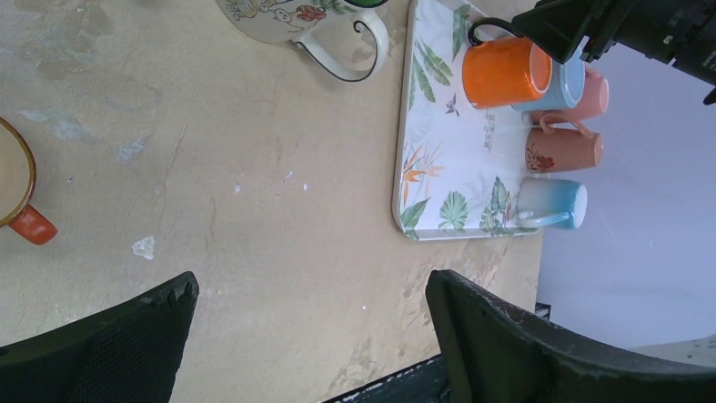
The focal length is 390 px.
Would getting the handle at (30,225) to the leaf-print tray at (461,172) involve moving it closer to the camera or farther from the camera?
farther
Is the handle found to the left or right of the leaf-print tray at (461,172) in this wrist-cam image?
left
